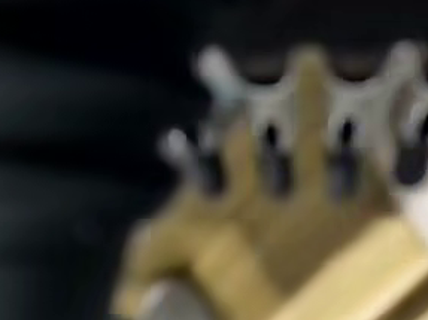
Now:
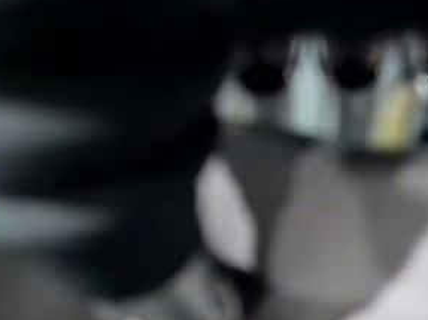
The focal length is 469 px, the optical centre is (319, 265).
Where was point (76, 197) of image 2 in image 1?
on the gripper
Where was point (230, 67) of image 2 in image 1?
on the gripper
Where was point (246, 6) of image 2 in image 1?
on the gripper
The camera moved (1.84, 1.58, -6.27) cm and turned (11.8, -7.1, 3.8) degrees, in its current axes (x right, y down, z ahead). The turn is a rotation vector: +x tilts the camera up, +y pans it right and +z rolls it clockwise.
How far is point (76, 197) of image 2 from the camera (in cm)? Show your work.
In image 1: it moves with the camera, so can't triangulate
Depth by eye ≈ 6.7 cm
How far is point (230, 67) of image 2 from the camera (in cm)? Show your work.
In image 1: it moves with the camera, so can't triangulate
Depth by eye ≈ 6.3 cm
